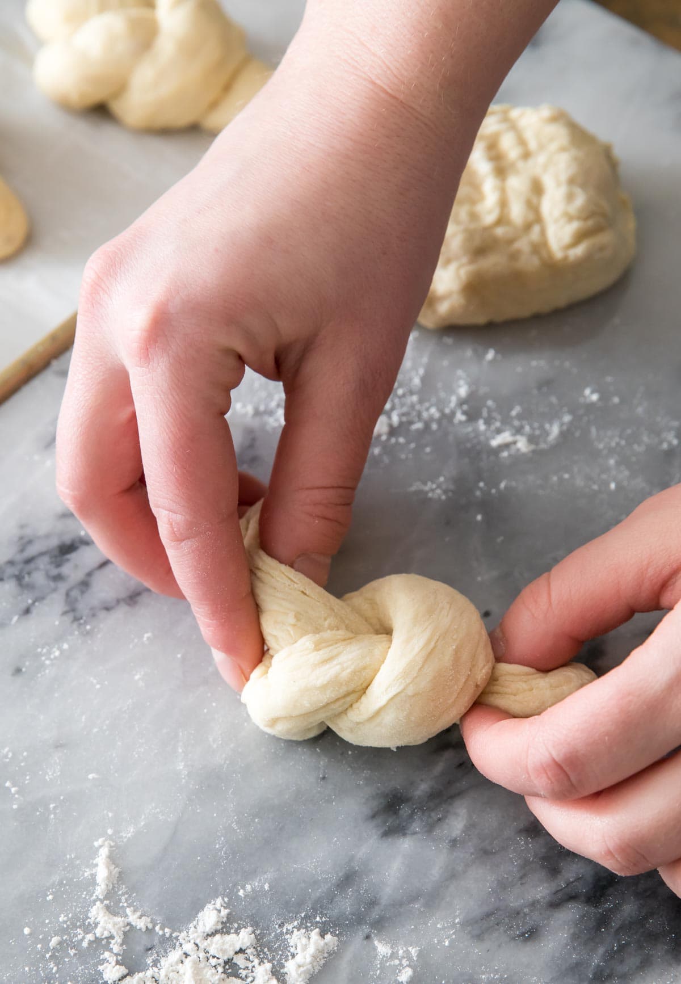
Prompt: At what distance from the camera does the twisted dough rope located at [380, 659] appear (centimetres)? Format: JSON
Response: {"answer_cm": 38.7}

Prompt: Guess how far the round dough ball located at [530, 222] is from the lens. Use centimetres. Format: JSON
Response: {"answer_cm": 48.0}

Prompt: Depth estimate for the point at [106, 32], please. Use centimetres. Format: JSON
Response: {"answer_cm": 52.3}

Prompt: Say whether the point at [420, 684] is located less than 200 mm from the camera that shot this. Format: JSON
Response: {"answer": false}

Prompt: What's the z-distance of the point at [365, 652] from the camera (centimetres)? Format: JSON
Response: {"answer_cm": 38.6}

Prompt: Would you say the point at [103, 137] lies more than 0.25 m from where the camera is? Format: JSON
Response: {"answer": true}

